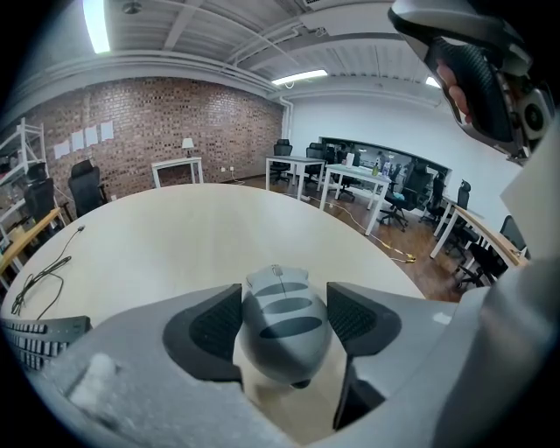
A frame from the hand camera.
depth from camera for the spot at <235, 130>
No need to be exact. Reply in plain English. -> About 9 ft from the camera.
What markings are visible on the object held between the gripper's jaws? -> It has dark grey bands or patches across its lighter grey surface.
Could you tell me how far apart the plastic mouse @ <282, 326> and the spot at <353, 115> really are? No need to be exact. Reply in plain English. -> Best guess: 13 ft.
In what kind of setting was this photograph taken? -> An office or workspace.
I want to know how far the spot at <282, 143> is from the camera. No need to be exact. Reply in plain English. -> Looks like 10 ft.
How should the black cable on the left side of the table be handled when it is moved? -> Lift it gently, without pulling or snagging it.
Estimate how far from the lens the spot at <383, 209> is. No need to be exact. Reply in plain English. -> 8 ft from the camera.
